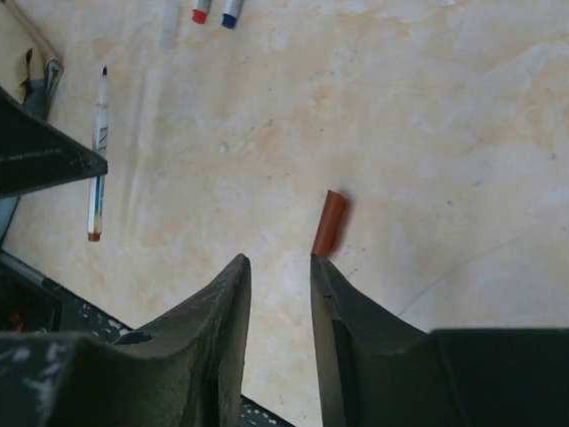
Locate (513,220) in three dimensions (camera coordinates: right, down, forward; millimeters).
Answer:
(111, 3, 188)

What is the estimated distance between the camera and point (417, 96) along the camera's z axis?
216mm

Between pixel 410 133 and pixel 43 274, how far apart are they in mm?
403

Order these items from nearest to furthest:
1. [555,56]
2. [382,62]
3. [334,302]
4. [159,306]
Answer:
[334,302] < [555,56] < [382,62] < [159,306]

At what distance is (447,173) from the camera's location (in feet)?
0.67

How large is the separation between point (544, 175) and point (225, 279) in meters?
0.16

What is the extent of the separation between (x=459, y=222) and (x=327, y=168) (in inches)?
3.29

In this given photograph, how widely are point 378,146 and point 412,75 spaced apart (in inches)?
1.71

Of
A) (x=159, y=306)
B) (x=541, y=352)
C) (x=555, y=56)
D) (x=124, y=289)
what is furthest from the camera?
(x=124, y=289)

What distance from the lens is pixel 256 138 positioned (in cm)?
27.5

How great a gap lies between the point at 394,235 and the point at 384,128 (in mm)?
61

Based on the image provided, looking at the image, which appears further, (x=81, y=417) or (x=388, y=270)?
(x=388, y=270)

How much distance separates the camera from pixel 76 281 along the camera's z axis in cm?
38.6

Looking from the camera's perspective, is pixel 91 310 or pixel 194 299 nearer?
pixel 194 299

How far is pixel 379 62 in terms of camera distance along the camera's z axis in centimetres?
22.9

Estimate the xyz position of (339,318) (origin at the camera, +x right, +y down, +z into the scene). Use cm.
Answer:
(1.2, 2.4, 8.8)

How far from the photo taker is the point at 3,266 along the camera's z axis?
0.46m

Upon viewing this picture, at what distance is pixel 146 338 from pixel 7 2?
1.885 feet

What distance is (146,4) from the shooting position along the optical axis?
0.35 meters

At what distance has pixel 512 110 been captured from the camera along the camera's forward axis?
0.624 feet

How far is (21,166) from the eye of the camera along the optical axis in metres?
0.26

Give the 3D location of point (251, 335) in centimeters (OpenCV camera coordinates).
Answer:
(-2.2, 8.3, 26.9)

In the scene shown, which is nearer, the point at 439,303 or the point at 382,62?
the point at 439,303
